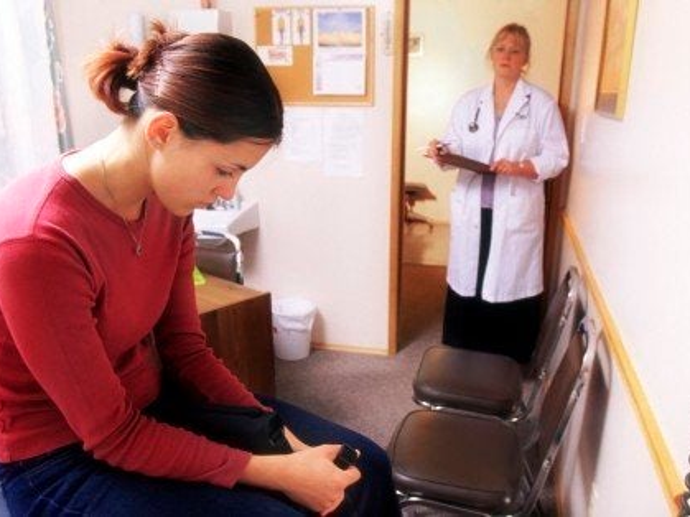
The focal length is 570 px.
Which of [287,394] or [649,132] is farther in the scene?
[287,394]

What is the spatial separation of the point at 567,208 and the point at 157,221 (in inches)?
77.7

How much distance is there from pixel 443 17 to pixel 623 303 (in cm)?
330

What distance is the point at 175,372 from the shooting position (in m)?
1.24

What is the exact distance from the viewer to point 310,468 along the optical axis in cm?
97

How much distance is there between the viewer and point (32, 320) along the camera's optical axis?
0.81 meters

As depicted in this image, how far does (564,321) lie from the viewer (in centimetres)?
175

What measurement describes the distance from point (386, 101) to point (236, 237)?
0.90 m

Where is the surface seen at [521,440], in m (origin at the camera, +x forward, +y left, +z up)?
(1.56, -0.48, -0.50)

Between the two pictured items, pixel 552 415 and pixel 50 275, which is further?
pixel 552 415

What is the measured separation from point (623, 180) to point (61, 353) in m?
1.29

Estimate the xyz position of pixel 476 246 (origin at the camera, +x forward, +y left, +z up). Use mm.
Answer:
(2435, -564, 53)

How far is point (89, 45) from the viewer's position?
106 inches

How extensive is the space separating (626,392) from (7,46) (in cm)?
190

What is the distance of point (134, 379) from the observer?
110 centimetres

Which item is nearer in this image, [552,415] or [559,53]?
[552,415]

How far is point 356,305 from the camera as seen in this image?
9.41 feet

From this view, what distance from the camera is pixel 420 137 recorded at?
14.7 feet

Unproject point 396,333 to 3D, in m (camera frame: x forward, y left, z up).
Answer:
(2.88, -0.26, -0.38)

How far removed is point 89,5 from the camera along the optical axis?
2.64 m

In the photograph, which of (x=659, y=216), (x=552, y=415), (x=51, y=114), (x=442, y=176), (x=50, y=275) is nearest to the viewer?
(x=50, y=275)

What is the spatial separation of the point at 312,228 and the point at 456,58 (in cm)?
209

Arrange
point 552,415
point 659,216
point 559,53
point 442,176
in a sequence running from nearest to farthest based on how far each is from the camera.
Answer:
point 659,216, point 552,415, point 559,53, point 442,176
